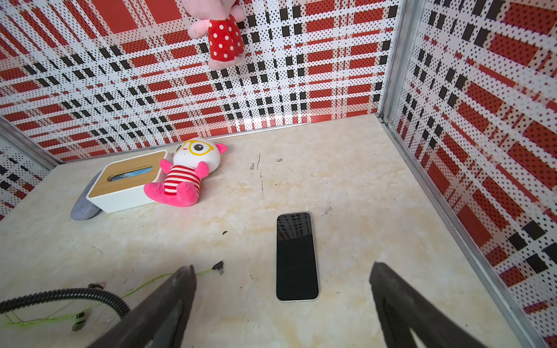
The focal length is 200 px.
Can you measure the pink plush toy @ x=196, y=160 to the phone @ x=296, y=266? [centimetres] approx 32.6 centimetres
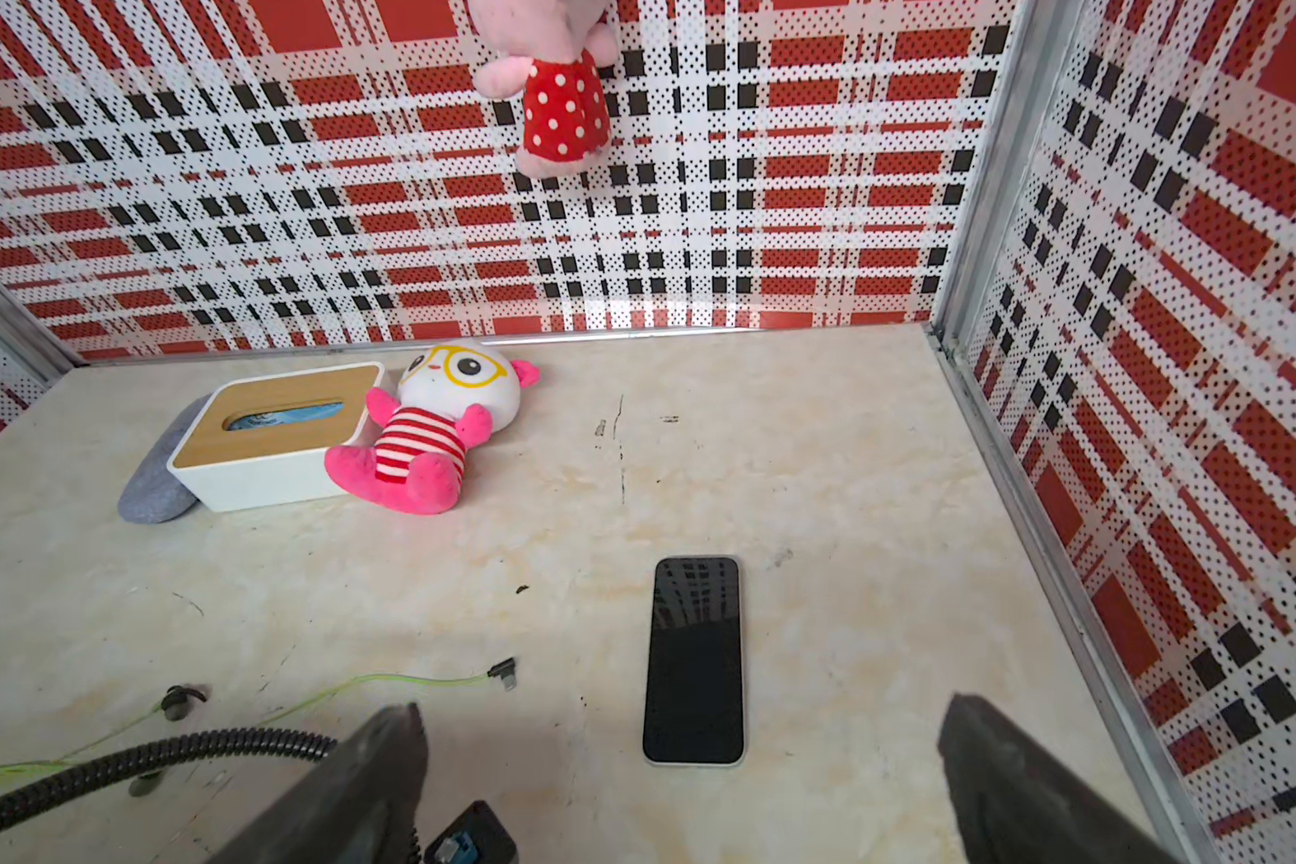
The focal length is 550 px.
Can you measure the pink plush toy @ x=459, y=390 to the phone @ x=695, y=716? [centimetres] approx 34.8 centimetres
